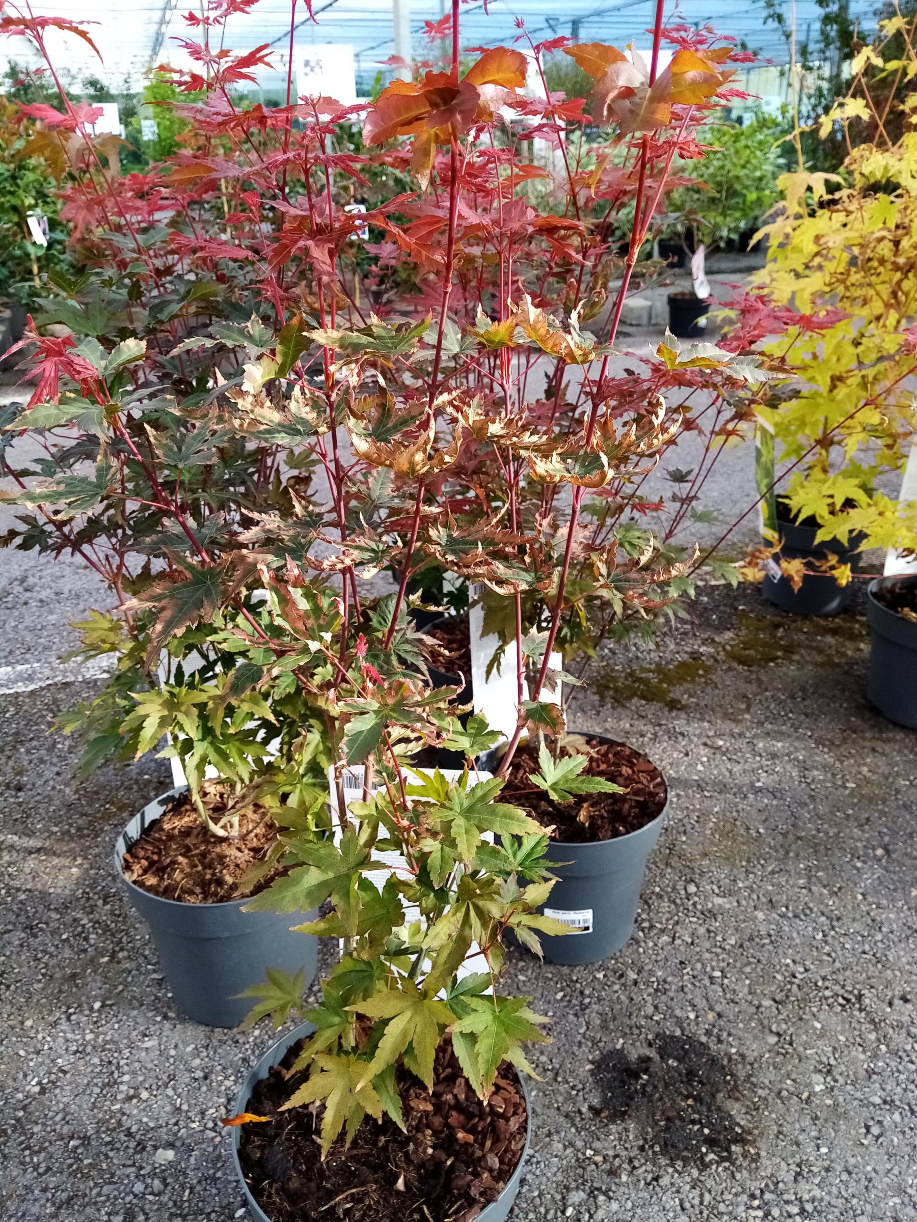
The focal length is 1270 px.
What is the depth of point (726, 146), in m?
4.513
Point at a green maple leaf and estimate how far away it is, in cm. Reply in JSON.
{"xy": [319, 880], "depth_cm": 101.4}
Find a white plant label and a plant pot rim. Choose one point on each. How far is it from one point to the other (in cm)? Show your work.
White plant label: pixel (500, 676), depth ≈ 137.0 cm
Plant pot rim: pixel (612, 837), depth ≈ 137.8 cm
Offset in the image plane ≈ 21.4 cm
Depth offset = 137.8 − 137.0 = 0.8 cm
Straight-line distance = √(offset in the image plane² + depth offset²) = √(21.4² + 0.8²) = 21.4 cm
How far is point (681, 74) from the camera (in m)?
0.858
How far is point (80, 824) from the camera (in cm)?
169.1
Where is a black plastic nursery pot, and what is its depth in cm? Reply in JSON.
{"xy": [213, 940], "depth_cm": 131.3}
